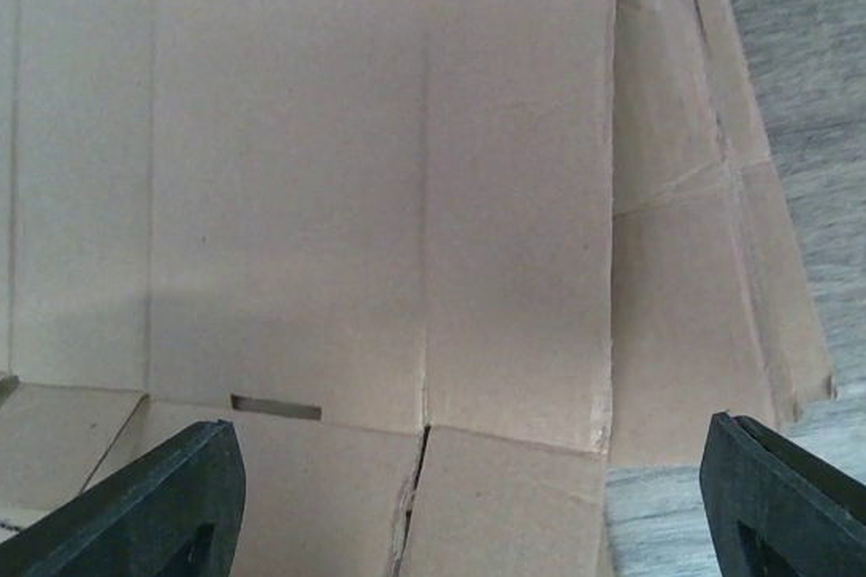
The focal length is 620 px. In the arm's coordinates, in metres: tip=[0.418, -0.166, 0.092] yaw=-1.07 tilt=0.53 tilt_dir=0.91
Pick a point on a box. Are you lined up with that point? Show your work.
Box: at (338, 156)
Where the gripper would land: (528, 381)
Gap right in the image ~ -0.055 m
Gap up in the image ~ 0.060 m
Image right, in the arm's axes = (cos(yaw), sin(yaw)) = (cos(-1.07), sin(-1.07)) = (0.480, -0.877)
Image up, in the arm's axes = (-sin(yaw), cos(yaw)) = (0.877, 0.480)
Move = gap right * image right + gap up * image up = -0.055 * (0.480, -0.877) + 0.060 * (0.877, 0.480) = (0.026, 0.077) m
New position = tip + move = (0.418, -0.166) + (0.026, 0.077) = (0.444, -0.089) m
Distance to move = sqrt(0.026**2 + 0.077**2) = 0.081 m
Lined up (within 0.02 m)? 0.081 >= 0.02, so no
